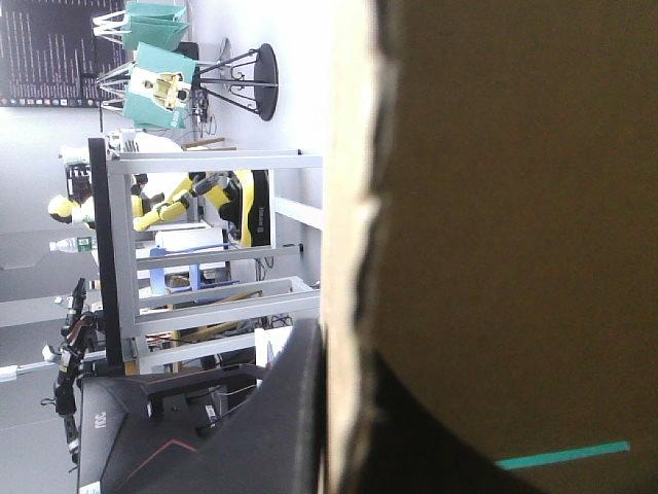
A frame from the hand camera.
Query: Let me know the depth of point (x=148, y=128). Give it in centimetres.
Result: 367.9 cm.
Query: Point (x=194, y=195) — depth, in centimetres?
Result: 355.6 cm.
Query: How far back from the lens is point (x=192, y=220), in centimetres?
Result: 484.6 cm.
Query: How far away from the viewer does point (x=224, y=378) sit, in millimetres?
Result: 1595 mm.
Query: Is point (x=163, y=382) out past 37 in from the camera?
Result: Yep.
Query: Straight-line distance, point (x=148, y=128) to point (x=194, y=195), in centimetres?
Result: 61.9 cm.
